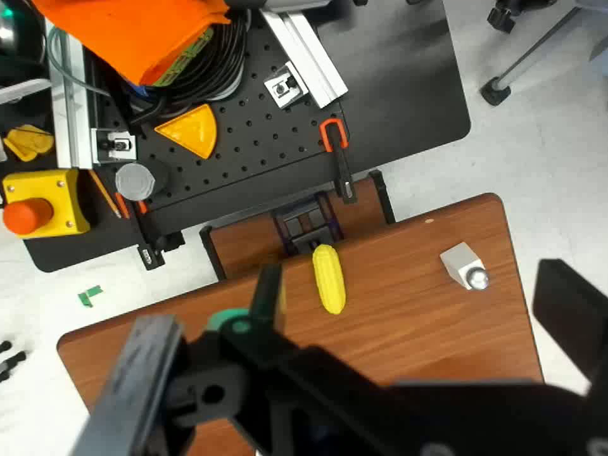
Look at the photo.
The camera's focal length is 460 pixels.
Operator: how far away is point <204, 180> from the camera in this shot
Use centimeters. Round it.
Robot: 60 centimeters
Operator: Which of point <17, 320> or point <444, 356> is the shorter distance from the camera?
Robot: Point <444, 356>
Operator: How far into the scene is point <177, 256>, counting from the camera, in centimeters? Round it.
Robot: 136 centimeters
